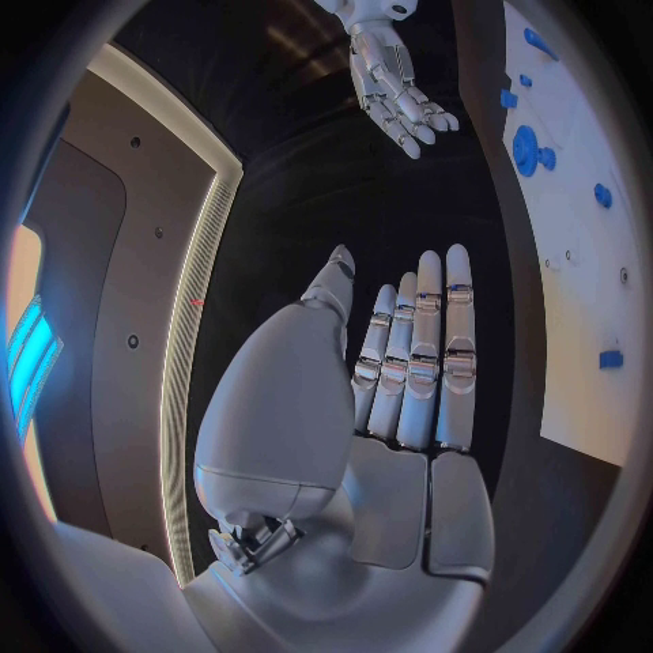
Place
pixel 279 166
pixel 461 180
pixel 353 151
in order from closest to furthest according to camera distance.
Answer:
pixel 461 180
pixel 353 151
pixel 279 166

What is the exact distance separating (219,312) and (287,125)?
1238 mm

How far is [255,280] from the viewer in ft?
3.15

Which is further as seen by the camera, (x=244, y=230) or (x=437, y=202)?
(x=244, y=230)

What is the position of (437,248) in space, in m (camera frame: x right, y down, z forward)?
(0.348, -0.204, 0.513)

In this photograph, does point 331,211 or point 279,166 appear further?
point 279,166

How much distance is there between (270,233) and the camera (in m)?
0.98

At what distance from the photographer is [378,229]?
639 millimetres

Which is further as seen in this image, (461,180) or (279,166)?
(279,166)

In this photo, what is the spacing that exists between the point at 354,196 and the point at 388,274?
1.152 ft

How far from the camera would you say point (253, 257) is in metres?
1.01

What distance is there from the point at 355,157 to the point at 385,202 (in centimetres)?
31.7

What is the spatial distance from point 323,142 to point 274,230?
21.41 inches

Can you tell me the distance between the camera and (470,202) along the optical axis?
461 mm

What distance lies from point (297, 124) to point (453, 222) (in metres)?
1.29

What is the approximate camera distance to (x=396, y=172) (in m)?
0.63

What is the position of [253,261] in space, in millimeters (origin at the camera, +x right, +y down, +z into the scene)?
(-443, -308, 1007)

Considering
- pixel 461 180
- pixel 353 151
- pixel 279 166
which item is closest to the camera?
pixel 461 180

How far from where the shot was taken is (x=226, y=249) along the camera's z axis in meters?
1.13

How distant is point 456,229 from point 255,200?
126.4 centimetres

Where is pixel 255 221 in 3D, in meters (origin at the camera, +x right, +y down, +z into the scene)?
(-0.494, -0.569, 1.099)

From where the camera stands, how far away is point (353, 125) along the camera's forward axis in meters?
0.81

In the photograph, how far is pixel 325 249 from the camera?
0.75 m
